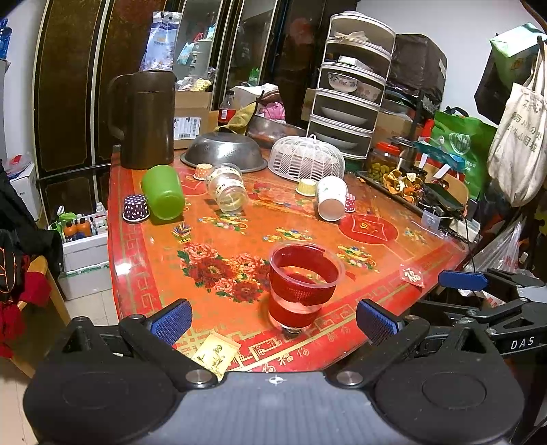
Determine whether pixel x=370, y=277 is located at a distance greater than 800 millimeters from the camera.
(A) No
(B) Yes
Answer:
A
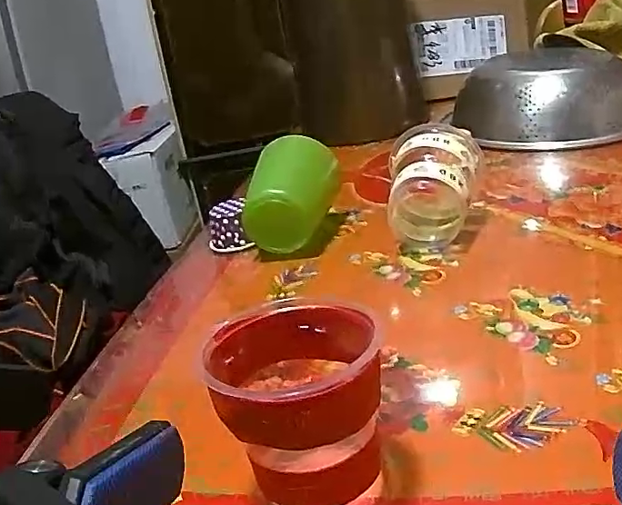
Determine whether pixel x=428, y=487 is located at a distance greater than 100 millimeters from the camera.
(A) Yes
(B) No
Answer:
A
